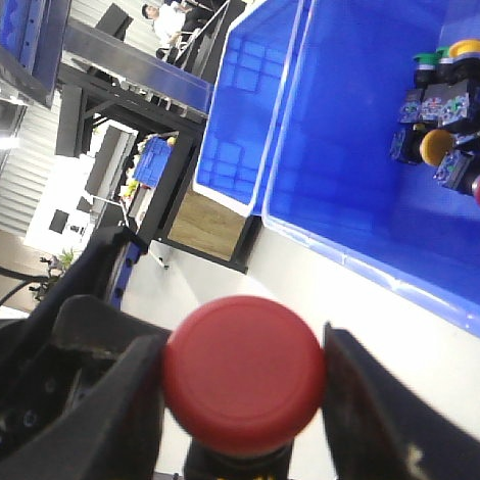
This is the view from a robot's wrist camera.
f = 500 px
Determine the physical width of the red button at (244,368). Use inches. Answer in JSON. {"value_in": 1.2}
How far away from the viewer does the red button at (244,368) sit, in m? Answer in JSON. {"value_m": 0.099}
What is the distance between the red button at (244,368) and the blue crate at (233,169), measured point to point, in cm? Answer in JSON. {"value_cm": 97.0}
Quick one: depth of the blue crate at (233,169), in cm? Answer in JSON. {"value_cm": 105.5}
